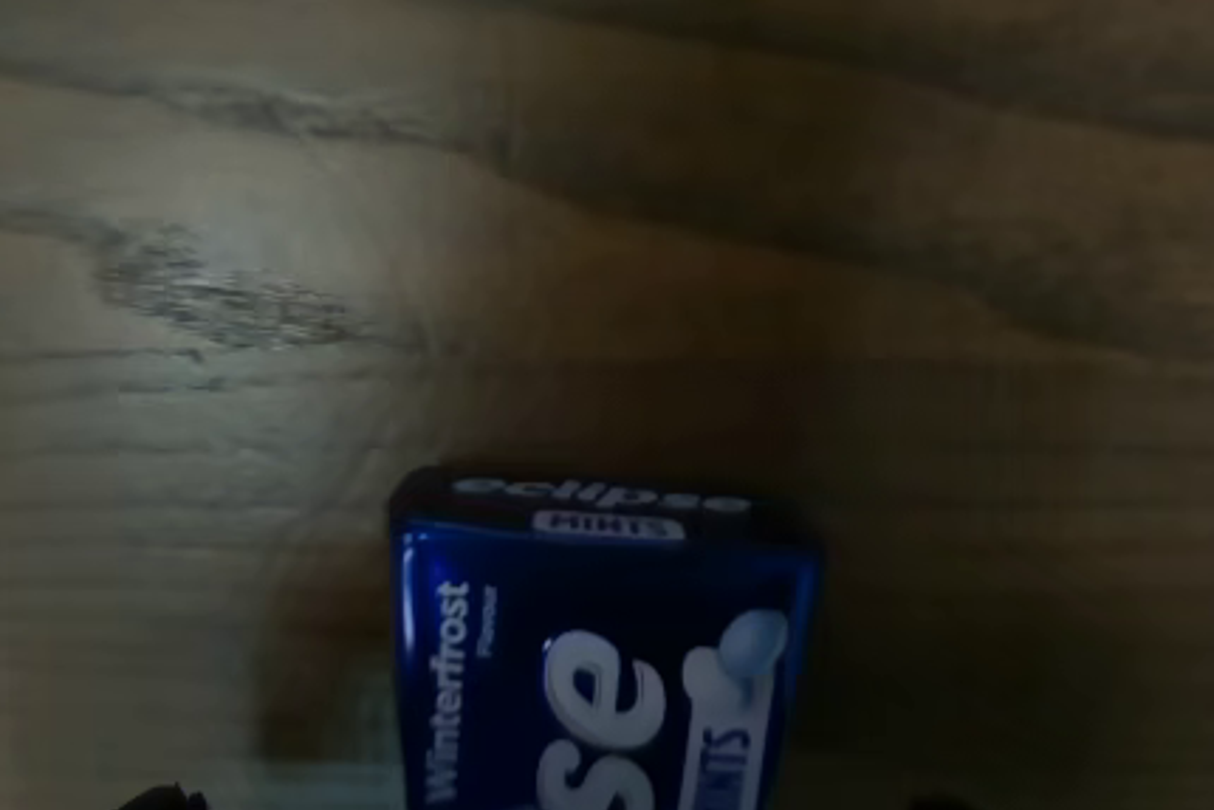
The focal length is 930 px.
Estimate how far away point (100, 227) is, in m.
0.093
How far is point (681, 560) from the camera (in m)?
0.079
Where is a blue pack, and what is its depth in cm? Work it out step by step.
Location: (605, 602)
Edges: (402, 740), (780, 740)
Span in pixels = 780 - 402 = 378 px
Physical span: about 3.4 cm
Depth = focal length * physical span / span in pixels = 930 * 3.4 / 378 = 8.4 cm
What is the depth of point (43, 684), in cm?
10.7
